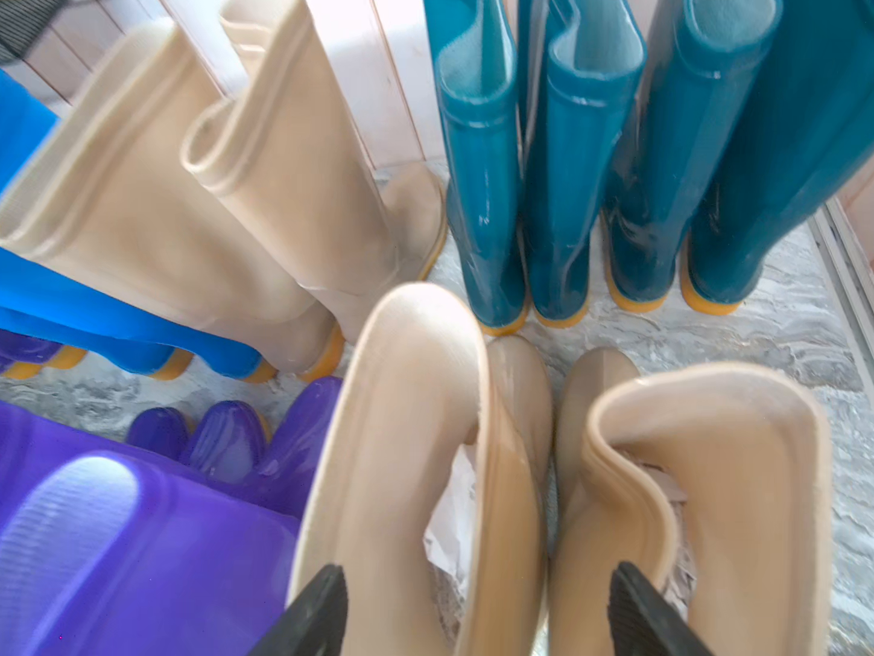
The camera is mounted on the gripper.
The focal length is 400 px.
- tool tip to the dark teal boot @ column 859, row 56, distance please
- The gap from the gripper tips to the dark teal boot @ column 859, row 56 is around 25.8 cm.
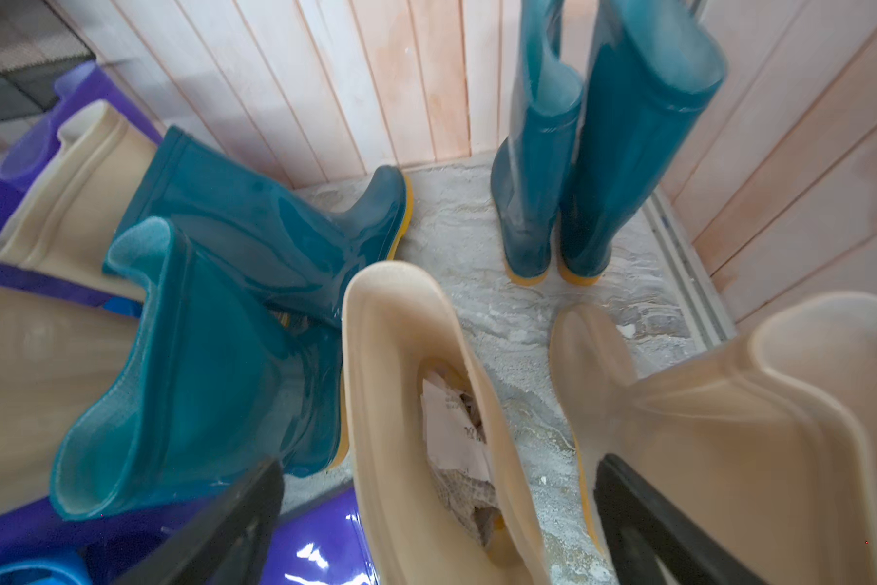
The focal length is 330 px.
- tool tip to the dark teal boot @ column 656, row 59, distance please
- The gap from the gripper tips to the dark teal boot @ column 656, row 59 is around 26.4 cm.
